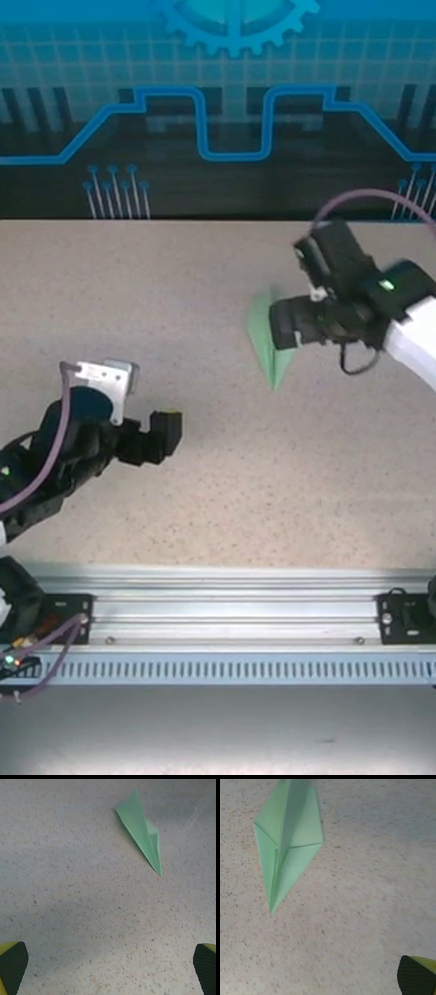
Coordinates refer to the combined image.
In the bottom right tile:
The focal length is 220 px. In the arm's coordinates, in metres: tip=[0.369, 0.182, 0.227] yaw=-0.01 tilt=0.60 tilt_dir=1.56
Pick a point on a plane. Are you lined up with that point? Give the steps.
Plane: at (288, 835)
Where the gripper would land, going straight down: (299, 932)
Offset right in the picture: about -0.016 m
Offset up in the picture: about 0.145 m
Picture right, in the arm's axes = (cos(yaw), sin(yaw)) = (cos(-0.01), sin(-0.01)) = (1.000, -0.010)
Picture up, in the arm's axes = (-sin(yaw), cos(yaw)) = (0.010, 1.000)
Move = offset right * picture right + offset up * picture up = -0.016 * (1.000, -0.010) + 0.145 * (0.010, 1.000) = (-0.015, 0.145) m
New position = tip + move = (0.369, 0.182) + (-0.015, 0.145) = (0.354, 0.327) m
Distance to move = sqrt((-0.015)^2 + 0.145^2) = 0.146 m
Lined up (within 0.02 m)? 0.146 >= 0.02, so no
